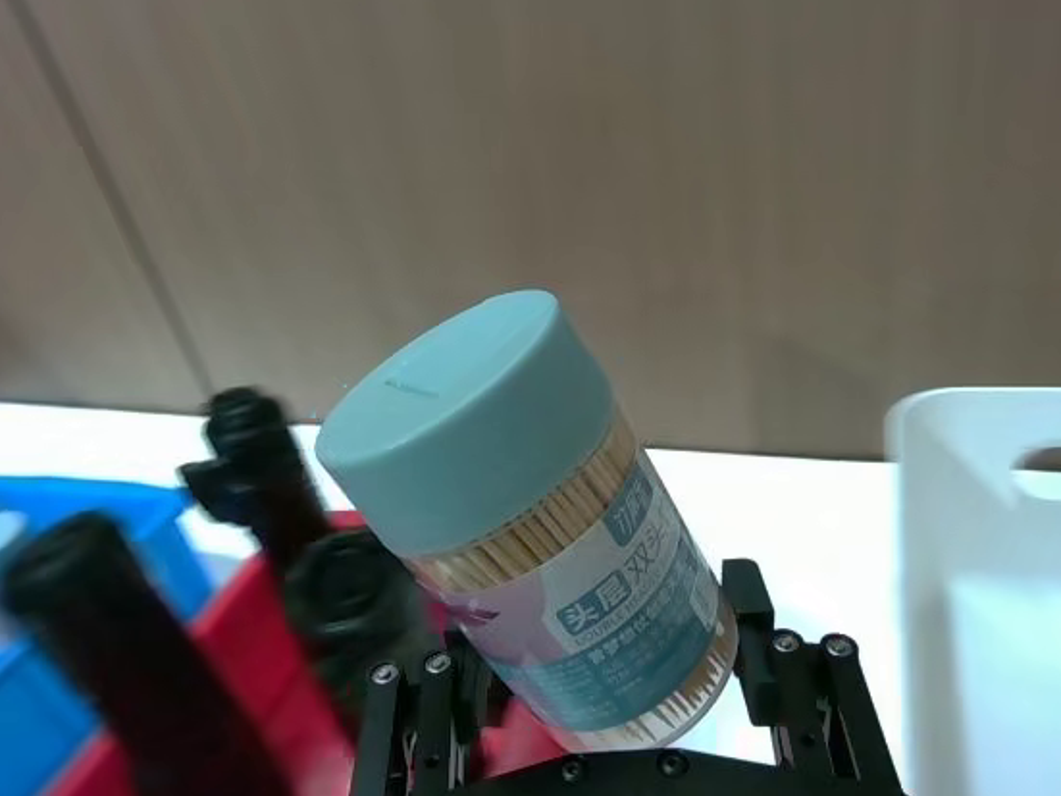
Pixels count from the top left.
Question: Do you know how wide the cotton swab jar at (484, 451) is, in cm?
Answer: 3.9 centimetres

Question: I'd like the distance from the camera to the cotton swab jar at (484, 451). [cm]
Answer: 10.5 centimetres

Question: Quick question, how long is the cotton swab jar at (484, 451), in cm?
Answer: 8.3 centimetres

